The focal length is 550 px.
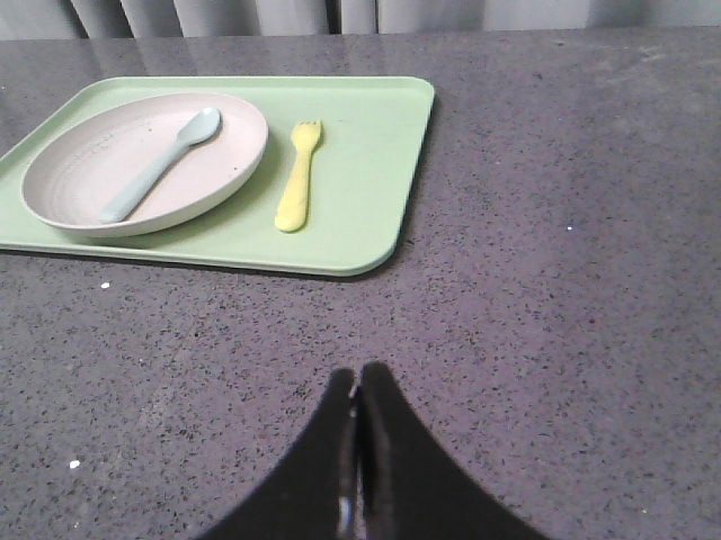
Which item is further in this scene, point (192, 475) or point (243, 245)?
point (243, 245)

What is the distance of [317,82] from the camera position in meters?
0.554

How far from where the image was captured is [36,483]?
279mm

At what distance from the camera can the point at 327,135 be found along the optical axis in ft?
1.613

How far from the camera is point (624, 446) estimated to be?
10.27 inches

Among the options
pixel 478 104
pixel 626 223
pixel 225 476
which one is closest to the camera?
pixel 225 476

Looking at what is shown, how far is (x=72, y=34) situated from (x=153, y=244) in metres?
0.512

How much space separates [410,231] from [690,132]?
242 millimetres

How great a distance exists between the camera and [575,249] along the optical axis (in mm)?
358

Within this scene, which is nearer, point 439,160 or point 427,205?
point 427,205

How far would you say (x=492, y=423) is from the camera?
0.276m

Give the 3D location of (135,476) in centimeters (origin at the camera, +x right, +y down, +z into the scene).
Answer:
(-10.9, 10.8, 27.6)

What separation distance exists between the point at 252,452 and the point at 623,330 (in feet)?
0.686

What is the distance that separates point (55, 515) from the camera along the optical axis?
266mm

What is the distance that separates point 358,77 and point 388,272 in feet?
0.859

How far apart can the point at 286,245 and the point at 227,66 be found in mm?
329

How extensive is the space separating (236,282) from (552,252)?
207 mm

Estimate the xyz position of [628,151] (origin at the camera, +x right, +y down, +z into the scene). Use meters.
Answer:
(0.207, -0.081, 0.428)

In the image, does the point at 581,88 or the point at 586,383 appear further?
the point at 581,88

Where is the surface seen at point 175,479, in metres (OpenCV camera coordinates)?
(-0.089, 0.109, 0.273)

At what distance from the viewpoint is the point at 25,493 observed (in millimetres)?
276

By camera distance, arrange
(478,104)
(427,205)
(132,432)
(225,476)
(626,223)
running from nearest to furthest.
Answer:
(225,476)
(132,432)
(626,223)
(427,205)
(478,104)

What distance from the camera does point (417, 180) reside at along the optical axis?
43.1 centimetres
